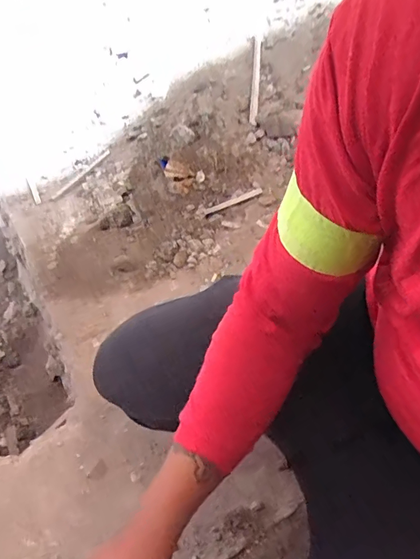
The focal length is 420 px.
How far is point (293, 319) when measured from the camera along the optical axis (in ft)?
1.27

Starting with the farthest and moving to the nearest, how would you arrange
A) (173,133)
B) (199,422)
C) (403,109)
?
(173,133) > (199,422) > (403,109)

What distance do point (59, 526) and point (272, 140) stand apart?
969 millimetres

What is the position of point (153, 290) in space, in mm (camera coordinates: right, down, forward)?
(-137, 27, 1021)

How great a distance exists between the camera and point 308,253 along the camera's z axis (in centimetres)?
33.5

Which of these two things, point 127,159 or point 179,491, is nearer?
point 179,491

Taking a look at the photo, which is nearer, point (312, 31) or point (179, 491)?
point (179, 491)

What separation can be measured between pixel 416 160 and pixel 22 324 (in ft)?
4.59

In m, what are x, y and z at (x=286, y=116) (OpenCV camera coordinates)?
(0.199, -0.422, 1.085)

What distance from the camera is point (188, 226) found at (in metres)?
1.10

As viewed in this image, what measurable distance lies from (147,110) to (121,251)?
446 mm

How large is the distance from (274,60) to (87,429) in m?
1.04

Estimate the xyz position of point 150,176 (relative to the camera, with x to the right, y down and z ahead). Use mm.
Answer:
(-166, -285, 1163)

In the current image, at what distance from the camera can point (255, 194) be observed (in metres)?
1.10

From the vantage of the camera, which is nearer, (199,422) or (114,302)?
(199,422)

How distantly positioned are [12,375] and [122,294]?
0.58 m

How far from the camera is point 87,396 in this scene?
2.718 feet

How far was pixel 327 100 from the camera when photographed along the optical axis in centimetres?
25.9

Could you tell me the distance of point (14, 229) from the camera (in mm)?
1174

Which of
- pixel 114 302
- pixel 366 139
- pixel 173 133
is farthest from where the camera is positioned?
pixel 173 133

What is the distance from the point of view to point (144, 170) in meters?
1.18

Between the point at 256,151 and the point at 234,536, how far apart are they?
871 mm

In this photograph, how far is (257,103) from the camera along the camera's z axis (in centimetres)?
112.0
